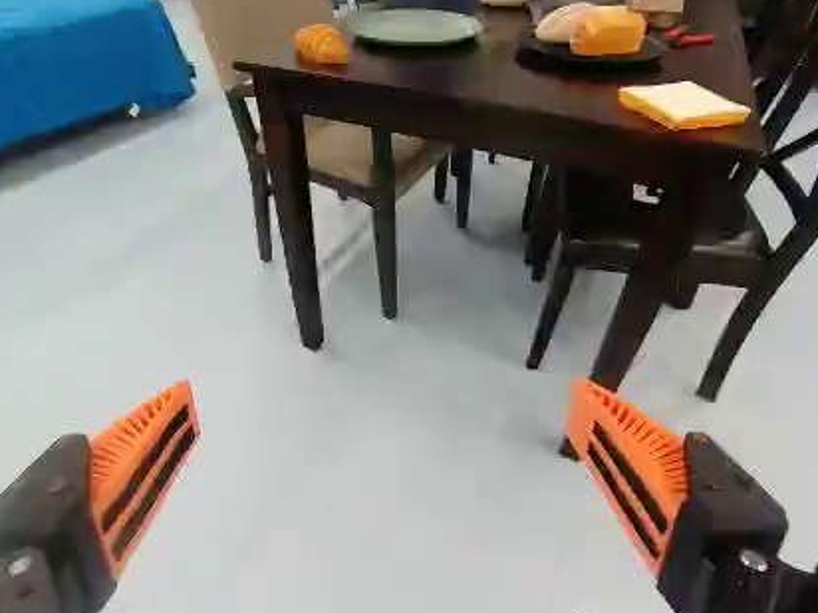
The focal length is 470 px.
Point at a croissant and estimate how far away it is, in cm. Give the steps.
Location: (318, 46)
Edges: (294, 44), (346, 44)
Size in pixels = 346 - 294 = 52 px
True size ~ 8.9 cm
Depth = focal length * true size / size in pixels = 470 * 8.9 / 52 = 80.4 cm
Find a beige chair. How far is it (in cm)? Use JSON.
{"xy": [261, 8], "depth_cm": 115.1}
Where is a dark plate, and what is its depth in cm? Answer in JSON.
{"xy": [541, 54], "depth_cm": 81.8}
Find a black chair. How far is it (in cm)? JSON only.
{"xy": [817, 229], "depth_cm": 81.7}
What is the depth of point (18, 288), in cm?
146.5
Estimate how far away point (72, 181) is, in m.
1.972
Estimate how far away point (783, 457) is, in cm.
98.8
